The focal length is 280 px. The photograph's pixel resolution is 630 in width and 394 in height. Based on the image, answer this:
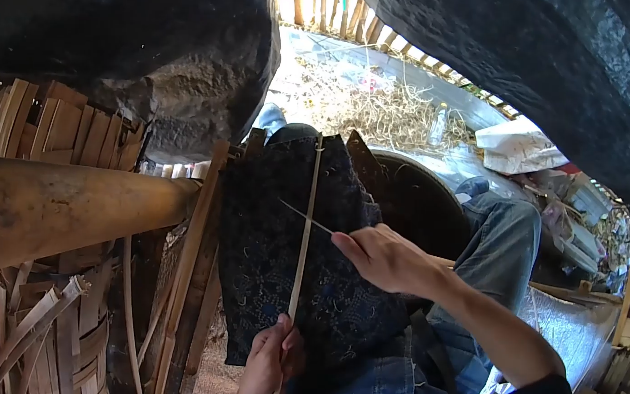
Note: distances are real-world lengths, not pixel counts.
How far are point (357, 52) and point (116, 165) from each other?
0.98 meters

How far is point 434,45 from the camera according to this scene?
541 millimetres

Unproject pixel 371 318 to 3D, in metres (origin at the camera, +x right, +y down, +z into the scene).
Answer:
(0.078, 0.160, 0.342)

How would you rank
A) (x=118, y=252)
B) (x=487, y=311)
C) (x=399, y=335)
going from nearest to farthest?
(x=487, y=311) → (x=399, y=335) → (x=118, y=252)

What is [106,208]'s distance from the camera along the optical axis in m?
0.20

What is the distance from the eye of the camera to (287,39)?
1.01 m

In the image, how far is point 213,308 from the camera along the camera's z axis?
17.65 inches

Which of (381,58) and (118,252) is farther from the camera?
(381,58)

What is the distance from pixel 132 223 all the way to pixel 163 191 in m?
0.08

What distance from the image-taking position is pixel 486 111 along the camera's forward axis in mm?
1031

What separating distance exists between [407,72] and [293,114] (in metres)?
0.50

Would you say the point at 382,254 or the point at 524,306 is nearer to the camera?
the point at 382,254

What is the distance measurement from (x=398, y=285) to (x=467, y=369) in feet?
0.67

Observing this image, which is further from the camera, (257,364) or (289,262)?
(289,262)

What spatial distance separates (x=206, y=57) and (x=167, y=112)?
0.23 m

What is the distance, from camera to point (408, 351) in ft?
1.15

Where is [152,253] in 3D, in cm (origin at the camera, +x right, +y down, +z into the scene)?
(-32.2, 11.5, 48.1)

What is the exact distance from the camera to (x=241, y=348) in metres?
0.34

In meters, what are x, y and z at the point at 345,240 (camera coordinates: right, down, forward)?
(0.037, 0.053, 0.338)

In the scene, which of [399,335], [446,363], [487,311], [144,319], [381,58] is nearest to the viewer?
[487,311]

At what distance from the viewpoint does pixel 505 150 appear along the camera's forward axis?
0.98m

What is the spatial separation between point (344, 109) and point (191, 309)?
0.80m

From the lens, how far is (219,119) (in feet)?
2.13
